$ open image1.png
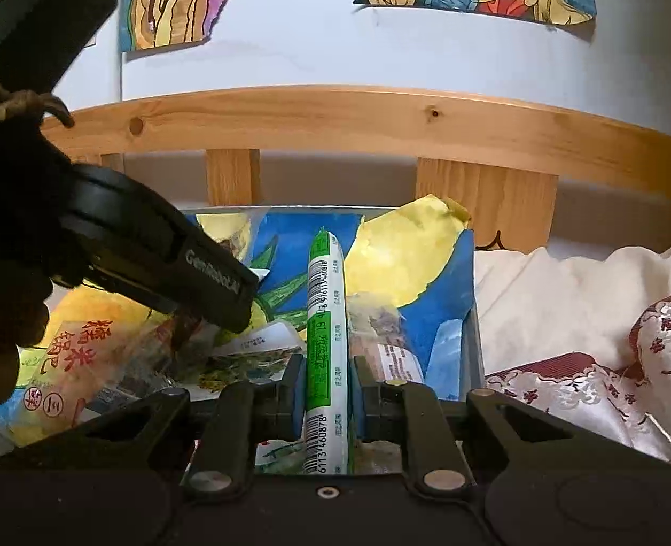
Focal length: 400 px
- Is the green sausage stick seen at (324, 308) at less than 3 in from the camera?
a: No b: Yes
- a
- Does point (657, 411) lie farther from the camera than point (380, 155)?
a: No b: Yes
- a
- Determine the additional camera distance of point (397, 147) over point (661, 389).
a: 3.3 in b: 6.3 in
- b
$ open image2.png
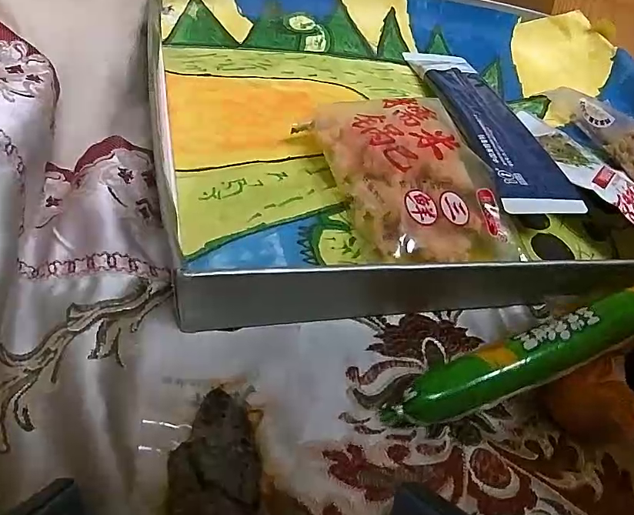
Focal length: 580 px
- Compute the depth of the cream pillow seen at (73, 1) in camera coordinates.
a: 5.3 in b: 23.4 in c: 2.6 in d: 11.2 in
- d
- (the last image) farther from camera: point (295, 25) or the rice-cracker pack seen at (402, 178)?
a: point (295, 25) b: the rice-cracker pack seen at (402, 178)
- a
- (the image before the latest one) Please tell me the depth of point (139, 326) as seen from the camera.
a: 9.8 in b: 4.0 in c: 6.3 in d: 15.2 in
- a
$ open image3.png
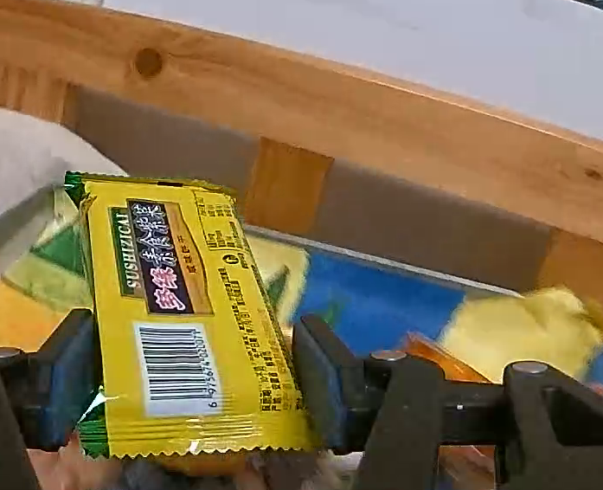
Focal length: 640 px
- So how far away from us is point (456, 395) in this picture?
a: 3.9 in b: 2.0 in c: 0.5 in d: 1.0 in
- a
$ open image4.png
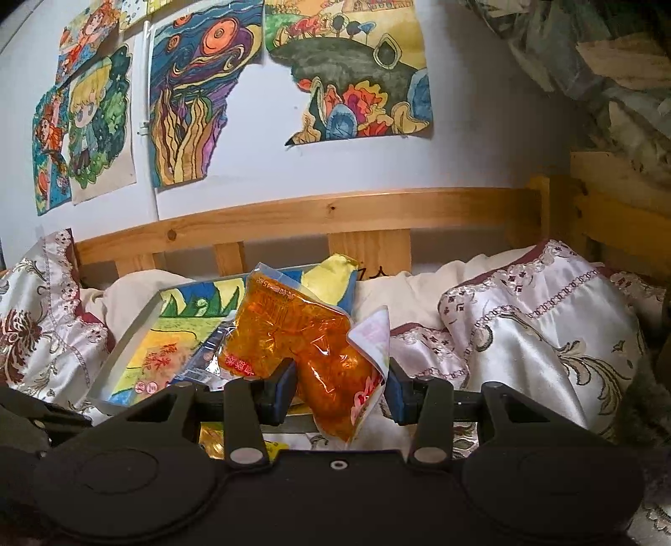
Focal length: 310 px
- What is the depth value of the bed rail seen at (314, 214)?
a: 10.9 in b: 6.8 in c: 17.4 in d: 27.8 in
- c
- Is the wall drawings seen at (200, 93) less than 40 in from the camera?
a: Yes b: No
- a
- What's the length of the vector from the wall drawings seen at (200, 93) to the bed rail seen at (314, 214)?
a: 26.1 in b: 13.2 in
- b
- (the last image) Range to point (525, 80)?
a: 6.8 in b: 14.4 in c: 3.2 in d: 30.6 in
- b
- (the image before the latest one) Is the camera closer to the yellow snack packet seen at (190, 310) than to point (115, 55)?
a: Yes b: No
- a
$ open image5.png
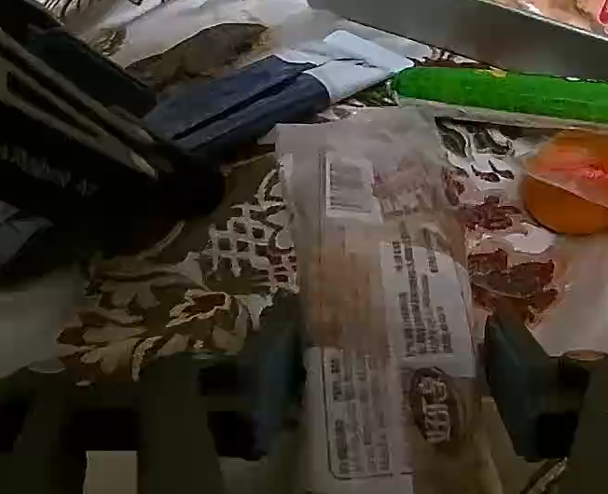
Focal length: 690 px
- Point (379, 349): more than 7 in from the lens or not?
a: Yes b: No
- b
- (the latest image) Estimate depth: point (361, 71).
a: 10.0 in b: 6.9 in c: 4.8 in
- a
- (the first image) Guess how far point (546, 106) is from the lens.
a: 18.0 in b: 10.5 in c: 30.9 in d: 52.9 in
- b
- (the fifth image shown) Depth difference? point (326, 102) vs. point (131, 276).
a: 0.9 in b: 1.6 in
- b
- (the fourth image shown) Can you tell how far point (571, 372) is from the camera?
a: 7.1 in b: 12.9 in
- a
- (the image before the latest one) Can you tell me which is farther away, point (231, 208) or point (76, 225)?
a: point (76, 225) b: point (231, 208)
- a
